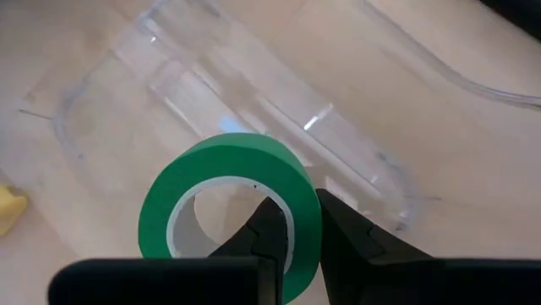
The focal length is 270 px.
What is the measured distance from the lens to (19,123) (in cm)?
20.0

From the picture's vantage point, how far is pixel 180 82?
19.1 centimetres

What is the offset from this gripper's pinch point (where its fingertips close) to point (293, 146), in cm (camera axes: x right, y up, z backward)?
(0.4, 2.4, -6.9)

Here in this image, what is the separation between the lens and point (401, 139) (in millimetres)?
171

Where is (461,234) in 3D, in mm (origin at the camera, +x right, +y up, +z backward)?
(112, -48, -161)

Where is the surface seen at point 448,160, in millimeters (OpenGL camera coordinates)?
(109, -4, -167)

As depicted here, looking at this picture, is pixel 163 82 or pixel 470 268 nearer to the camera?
pixel 470 268

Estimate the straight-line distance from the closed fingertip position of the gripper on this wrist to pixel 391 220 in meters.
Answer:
0.087

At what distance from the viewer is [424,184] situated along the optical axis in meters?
0.167

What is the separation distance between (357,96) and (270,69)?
60mm

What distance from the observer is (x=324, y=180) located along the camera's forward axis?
0.173 metres

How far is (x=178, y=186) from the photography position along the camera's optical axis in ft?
0.289

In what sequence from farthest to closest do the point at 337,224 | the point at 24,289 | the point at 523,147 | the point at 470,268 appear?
the point at 24,289, the point at 523,147, the point at 337,224, the point at 470,268

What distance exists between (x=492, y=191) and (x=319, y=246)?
13.9cm

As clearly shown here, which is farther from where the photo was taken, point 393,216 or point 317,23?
point 317,23

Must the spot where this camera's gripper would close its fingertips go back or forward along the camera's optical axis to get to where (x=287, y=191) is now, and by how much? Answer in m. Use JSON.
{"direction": "back", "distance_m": 0.024}

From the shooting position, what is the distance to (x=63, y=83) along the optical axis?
0.201 m

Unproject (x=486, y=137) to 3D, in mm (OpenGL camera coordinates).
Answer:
(132, 10, -166)

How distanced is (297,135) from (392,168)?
63 mm

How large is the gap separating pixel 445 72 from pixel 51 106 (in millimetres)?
275

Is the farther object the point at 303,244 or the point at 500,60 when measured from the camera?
the point at 500,60

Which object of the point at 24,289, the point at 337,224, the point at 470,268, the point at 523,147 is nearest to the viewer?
the point at 470,268

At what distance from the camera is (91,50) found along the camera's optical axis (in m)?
0.202

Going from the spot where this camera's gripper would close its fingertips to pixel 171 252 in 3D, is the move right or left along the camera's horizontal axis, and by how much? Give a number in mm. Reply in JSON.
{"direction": "left", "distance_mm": 45}

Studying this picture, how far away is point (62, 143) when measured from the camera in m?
0.195

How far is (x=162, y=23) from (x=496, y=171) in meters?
0.242

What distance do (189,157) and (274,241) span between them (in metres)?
0.038
